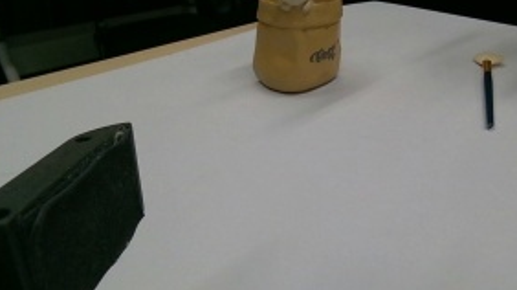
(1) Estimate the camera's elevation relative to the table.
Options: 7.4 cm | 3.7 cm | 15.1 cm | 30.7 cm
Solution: 15.1 cm
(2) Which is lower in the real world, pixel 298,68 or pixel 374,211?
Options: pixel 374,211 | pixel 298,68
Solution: pixel 374,211
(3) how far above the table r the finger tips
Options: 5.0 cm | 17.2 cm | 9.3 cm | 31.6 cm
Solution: 9.3 cm
